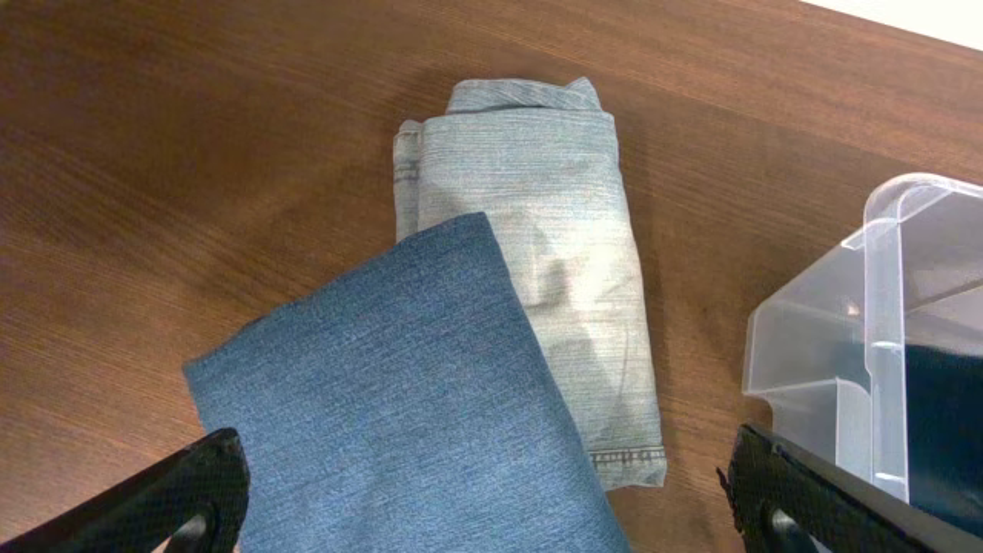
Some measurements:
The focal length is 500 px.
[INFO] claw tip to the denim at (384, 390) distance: 14.4 centimetres
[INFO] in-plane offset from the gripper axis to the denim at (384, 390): left 4.9 centimetres / down 7.6 centimetres
